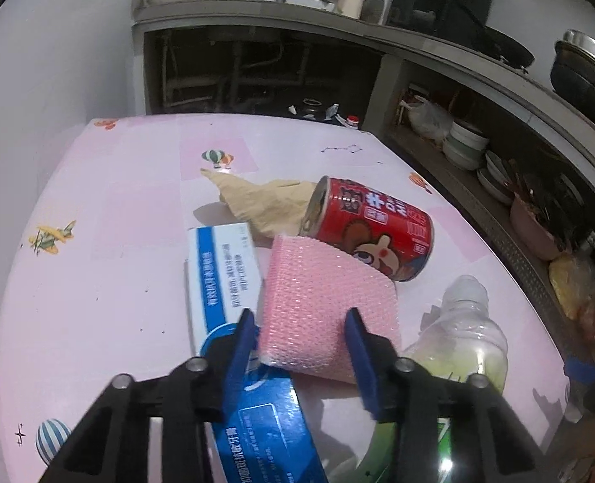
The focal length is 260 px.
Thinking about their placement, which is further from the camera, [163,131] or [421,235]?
[163,131]

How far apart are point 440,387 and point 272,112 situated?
1.404m

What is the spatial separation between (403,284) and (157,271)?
21.0 cm

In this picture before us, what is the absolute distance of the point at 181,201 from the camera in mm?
242

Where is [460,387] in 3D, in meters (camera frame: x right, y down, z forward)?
(0.055, 0.048, 0.064)

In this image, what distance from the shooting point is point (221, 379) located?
2.81 inches

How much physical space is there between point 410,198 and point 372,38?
929mm

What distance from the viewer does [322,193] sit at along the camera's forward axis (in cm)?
17.3

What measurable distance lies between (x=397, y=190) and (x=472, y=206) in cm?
52.3

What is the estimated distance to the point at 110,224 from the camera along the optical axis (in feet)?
0.667

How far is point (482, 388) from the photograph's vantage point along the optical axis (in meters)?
0.059

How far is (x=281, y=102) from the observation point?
122.4cm

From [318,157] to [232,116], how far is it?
0.636 feet

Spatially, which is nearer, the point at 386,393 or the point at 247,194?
the point at 386,393

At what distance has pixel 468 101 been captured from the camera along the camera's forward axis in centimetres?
91.0

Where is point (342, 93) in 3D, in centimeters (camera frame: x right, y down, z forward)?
(25.9, -86.0, 131.4)

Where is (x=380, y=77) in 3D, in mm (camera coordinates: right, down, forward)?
(340, -678, 874)

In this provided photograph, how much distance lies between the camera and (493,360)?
98 millimetres

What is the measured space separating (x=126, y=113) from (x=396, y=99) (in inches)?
40.98

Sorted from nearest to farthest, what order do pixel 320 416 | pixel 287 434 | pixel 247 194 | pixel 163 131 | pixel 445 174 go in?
pixel 287 434, pixel 320 416, pixel 247 194, pixel 163 131, pixel 445 174

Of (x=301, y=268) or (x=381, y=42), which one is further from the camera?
(x=381, y=42)

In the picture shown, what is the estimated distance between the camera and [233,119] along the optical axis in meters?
0.411

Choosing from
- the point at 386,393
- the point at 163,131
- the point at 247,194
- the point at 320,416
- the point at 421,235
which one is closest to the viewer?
the point at 386,393
